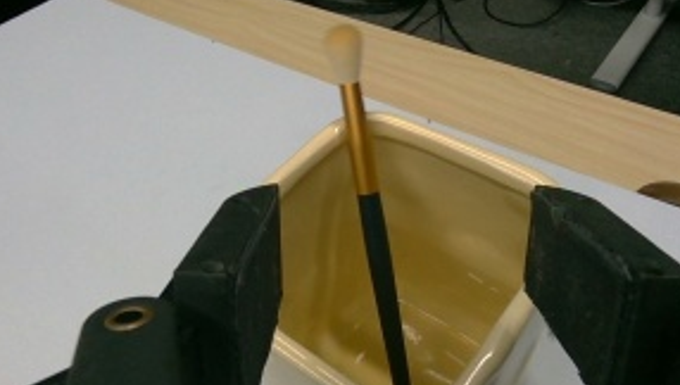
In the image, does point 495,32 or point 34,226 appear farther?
point 495,32

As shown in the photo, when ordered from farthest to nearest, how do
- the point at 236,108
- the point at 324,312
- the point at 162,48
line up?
the point at 162,48
the point at 236,108
the point at 324,312

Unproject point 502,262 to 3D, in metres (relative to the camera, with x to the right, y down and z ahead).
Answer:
(0.057, 0.024, 0.177)

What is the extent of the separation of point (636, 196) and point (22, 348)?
31.6 centimetres

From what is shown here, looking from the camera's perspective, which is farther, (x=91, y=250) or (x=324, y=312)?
(x=91, y=250)

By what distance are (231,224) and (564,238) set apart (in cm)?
5.4

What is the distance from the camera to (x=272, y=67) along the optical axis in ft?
1.252

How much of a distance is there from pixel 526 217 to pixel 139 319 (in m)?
0.118

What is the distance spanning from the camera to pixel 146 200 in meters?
0.309

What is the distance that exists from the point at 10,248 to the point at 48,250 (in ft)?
0.082

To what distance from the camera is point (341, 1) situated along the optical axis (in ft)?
5.316

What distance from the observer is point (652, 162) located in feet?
0.993

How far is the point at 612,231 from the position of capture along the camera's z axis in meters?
0.078

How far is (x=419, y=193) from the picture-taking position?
7.07 inches

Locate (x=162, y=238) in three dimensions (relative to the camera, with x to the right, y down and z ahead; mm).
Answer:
(-97, 26, 288)

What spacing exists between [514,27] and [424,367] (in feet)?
4.656

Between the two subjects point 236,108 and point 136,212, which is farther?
point 236,108

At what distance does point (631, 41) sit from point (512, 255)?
136.5cm

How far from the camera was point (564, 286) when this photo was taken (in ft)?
0.275

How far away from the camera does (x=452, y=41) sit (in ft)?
4.693

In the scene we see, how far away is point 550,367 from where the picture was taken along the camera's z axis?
8.38 inches

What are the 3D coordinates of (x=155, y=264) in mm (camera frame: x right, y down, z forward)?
(-97, 38, 278)

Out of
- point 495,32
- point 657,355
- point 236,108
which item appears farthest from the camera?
point 495,32
